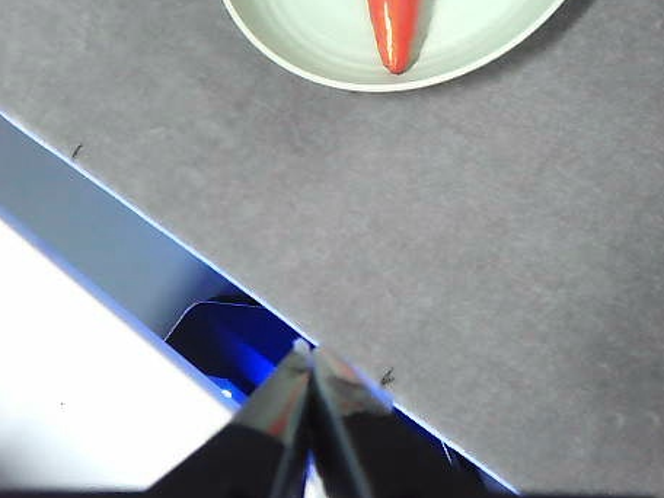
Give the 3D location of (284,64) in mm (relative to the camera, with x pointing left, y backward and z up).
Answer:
(24, -332, 94)

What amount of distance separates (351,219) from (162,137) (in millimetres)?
119

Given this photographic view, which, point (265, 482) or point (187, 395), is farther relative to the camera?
point (187, 395)

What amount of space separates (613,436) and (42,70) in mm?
362

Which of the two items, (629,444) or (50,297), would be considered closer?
(629,444)

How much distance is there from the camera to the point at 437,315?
0.314 metres

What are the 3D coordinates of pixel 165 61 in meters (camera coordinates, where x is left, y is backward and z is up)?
(0.095, -0.371, 0.107)

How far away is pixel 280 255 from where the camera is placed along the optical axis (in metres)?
0.336

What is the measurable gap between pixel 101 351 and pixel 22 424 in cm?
6.0

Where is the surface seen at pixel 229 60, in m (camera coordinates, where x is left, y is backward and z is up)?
(0.057, -0.362, 0.105)

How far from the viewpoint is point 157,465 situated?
0.335 m

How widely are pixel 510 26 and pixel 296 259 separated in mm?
154

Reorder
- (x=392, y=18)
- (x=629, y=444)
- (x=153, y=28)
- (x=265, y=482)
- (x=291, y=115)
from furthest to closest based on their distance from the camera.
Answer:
(x=153, y=28) → (x=291, y=115) → (x=392, y=18) → (x=629, y=444) → (x=265, y=482)

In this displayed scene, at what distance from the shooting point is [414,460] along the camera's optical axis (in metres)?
0.088

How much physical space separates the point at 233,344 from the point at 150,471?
62.6cm

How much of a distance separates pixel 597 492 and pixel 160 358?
21.6cm

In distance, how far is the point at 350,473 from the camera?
3.50 inches

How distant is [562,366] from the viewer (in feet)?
0.979

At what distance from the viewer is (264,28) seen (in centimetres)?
34.6

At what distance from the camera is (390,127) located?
1.100 feet

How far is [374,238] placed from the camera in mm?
327

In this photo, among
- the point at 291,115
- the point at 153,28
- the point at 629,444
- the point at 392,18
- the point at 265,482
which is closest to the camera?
the point at 265,482

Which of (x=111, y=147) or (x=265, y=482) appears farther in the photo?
(x=111, y=147)
